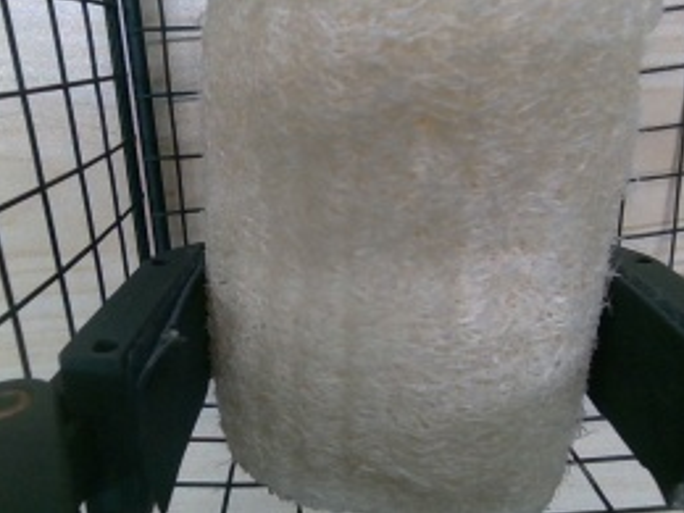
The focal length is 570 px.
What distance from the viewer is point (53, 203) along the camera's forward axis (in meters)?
0.13

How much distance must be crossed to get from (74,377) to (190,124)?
0.07 m

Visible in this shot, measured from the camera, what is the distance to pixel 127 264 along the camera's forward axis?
13.3 cm

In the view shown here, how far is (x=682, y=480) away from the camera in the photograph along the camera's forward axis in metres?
0.07

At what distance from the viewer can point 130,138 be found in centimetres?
12.1

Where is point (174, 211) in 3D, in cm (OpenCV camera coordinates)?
(-3.8, -1.0, 13.0)

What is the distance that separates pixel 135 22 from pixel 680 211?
5.19 inches

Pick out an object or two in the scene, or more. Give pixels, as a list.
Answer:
- loofah (414, 217)

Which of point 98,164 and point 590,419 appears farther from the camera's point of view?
point 590,419

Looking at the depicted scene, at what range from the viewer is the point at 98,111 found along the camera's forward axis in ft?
0.38

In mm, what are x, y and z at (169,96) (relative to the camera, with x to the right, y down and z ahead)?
(-37, -34, 121)

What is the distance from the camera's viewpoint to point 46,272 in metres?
0.14

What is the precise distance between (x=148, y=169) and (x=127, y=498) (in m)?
0.07

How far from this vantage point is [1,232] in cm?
13.2

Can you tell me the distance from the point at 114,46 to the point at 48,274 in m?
0.06

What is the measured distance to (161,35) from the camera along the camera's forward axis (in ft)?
0.38
